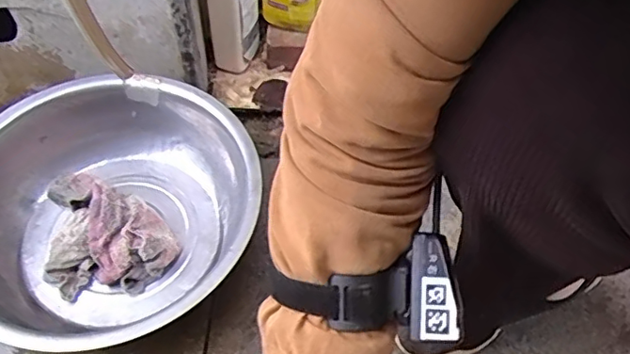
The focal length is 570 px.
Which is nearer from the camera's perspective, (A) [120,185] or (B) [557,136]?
(B) [557,136]

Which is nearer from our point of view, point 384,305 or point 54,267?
point 384,305

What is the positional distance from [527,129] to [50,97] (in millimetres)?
633

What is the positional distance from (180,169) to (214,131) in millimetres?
90

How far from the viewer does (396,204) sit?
13.83 inches

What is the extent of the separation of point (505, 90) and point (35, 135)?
2.076 feet

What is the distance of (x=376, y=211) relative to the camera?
1.118ft

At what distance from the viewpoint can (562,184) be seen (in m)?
0.284

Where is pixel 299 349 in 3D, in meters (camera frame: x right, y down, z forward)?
(-0.009, 0.105, 0.350)

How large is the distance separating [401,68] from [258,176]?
38.8 cm

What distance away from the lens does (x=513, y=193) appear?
30.5 cm

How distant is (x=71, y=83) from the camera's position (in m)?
0.736

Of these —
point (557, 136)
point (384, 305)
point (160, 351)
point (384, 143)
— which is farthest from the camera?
point (160, 351)

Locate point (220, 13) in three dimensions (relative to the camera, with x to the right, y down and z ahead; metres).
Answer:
(-0.140, -0.241, 0.849)

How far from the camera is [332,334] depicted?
1.138 feet

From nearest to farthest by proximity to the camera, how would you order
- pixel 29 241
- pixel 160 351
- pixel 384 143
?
pixel 384 143
pixel 160 351
pixel 29 241

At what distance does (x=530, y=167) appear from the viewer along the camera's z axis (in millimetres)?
287

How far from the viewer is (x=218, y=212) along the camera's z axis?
0.750 m

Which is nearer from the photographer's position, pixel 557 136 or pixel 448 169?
pixel 557 136

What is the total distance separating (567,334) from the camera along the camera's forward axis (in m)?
0.662

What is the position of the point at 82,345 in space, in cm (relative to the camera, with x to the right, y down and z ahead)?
(-22.1, 16.0, 54.7)

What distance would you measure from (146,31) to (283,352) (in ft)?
1.766

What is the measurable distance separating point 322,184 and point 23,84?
0.676 metres
